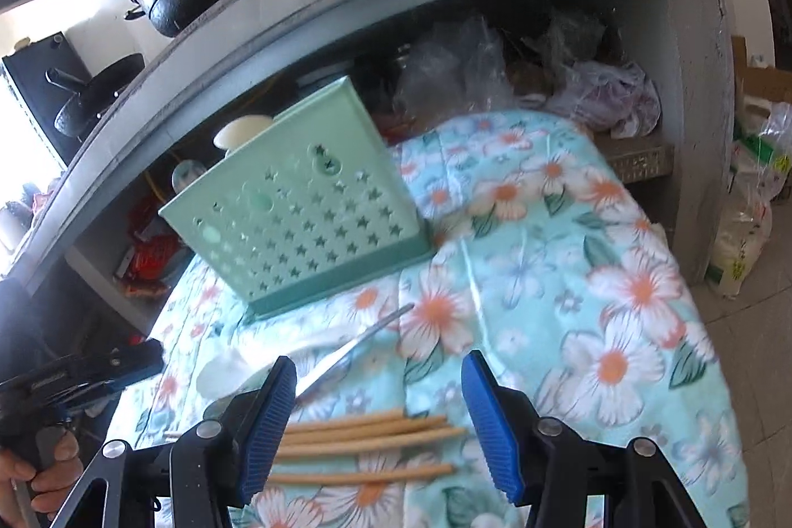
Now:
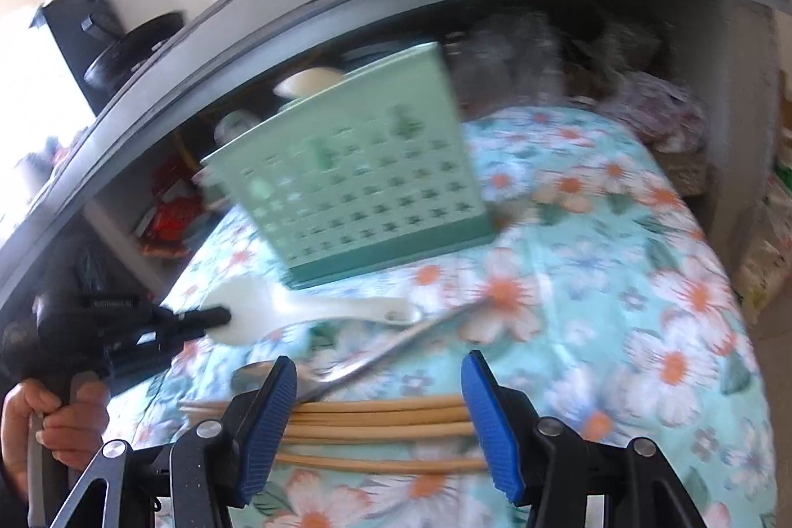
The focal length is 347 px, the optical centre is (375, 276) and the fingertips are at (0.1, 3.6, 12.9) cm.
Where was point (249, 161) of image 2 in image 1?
[198, 210]
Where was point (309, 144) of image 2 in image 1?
[248, 188]
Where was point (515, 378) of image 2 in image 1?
[448, 390]
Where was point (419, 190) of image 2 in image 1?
[353, 219]
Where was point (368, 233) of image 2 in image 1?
[312, 264]
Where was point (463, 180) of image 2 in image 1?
[392, 205]
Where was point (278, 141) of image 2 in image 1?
[221, 189]
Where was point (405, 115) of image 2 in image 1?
[328, 152]
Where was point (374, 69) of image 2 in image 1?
[296, 111]
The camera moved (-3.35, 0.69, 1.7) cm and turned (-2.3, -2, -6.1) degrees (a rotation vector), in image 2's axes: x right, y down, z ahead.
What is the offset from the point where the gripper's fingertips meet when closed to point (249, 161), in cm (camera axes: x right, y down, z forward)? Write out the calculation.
In image 1: (198, 210)
Lens distortion: too large to triangulate
Depth ≈ 22.8 cm
Right of the camera ≈ -9.1 cm
Down from the camera ≈ -8.3 cm
Offset = (right, down, depth) - fingertips = (-9.1, -8.3, 22.8) - (0.1, 3.6, 12.9) = (-9.2, -11.9, 9.9) cm
If I closed now, would that point be between the fingertips? no
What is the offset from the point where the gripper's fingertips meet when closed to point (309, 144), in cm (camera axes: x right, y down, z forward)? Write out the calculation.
In image 1: (248, 188)
Lens distortion: too large to triangulate
Depth ≈ 21.5 cm
Right of the camera ≈ -4.4 cm
Down from the camera ≈ -8.8 cm
Offset = (right, down, depth) - fingertips = (-4.4, -8.8, 21.5) - (0.1, 3.6, 12.9) = (-4.5, -12.4, 8.6) cm
If I closed now, would that point be between the fingertips? no
